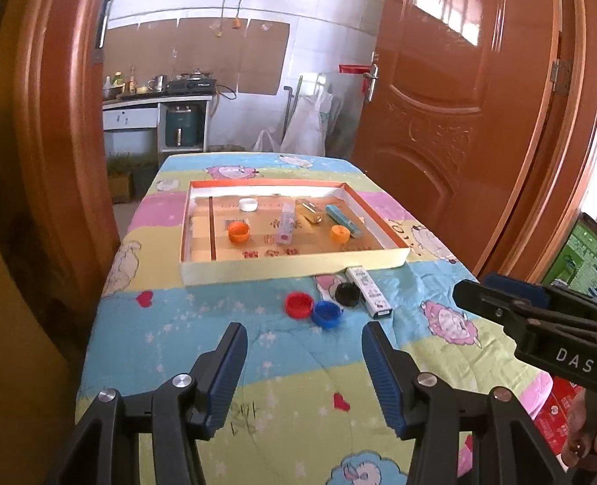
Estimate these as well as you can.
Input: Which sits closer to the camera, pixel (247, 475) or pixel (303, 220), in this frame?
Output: pixel (247, 475)
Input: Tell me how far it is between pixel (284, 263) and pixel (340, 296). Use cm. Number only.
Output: 7.2
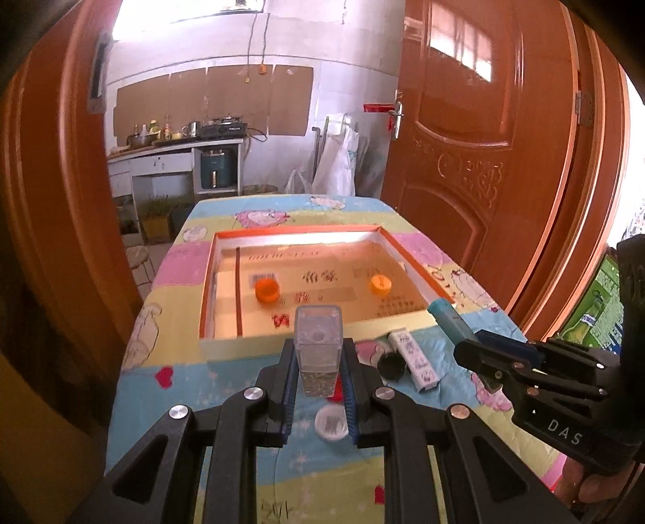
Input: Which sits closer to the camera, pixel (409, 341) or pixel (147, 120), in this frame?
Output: pixel (409, 341)
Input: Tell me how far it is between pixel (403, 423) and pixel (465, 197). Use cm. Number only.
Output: 79.5
